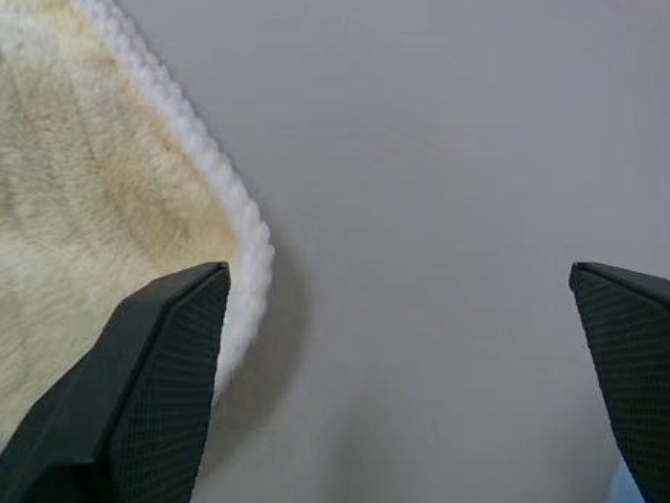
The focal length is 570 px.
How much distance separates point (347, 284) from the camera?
187 mm

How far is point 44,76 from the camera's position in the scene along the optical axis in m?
0.17

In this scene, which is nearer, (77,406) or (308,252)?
(77,406)

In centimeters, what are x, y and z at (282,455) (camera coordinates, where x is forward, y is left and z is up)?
(16.0, 1.5, -5.6)

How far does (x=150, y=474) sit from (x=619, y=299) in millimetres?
70

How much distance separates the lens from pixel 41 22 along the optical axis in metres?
0.17

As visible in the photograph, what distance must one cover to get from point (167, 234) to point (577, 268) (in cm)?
11.0

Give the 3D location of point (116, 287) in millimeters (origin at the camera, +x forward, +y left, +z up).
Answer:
(150, 57, -9)

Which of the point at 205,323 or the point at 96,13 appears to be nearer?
the point at 205,323

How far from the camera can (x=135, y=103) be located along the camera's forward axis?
0.17m

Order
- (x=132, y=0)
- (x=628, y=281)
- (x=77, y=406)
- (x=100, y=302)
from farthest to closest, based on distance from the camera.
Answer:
(x=132, y=0), (x=100, y=302), (x=628, y=281), (x=77, y=406)

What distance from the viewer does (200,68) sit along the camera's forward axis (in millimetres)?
199

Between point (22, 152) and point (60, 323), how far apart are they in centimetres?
5.1

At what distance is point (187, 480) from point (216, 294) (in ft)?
0.09

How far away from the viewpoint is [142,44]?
0.611 ft

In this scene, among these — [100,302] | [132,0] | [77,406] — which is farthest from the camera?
[132,0]

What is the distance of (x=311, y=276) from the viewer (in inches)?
7.19

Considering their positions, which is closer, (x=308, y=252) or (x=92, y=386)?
(x=92, y=386)

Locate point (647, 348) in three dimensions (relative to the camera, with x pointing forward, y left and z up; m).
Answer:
(0.079, -0.043, -0.014)

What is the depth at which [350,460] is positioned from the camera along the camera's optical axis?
0.17 meters

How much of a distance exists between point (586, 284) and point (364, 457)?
0.10 metres

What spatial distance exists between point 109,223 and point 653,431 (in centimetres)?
13.6

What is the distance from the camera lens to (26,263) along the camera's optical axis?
0.14 metres
